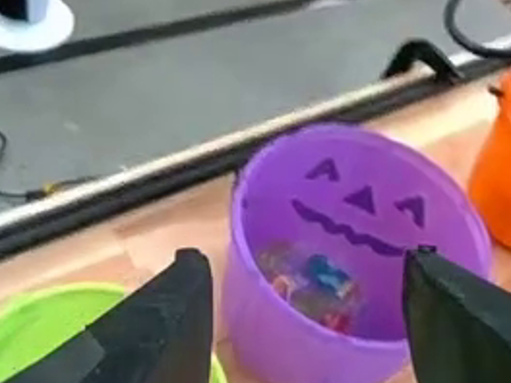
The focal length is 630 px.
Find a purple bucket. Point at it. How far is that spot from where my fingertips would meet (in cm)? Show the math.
Where the fingertips would meet: pixel (311, 276), depth ≈ 11.0 cm
Purple bucket: pixel (345, 196), depth ≈ 50.8 cm
Forward = object depth - fingertip depth = 50.8 - 11.0 = 39.8 cm
Right of the fingertips ≈ 6.4 cm
Down from the fingertips ≈ 0.5 cm
Distance = √(forward² + right² + down²) = √(39.8² + 6.4² + 0.5²) = 40.3 cm
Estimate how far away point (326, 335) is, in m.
0.349
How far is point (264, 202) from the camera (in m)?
0.475
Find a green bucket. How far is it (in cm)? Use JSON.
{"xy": [39, 318], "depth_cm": 35.6}
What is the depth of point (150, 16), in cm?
208.8
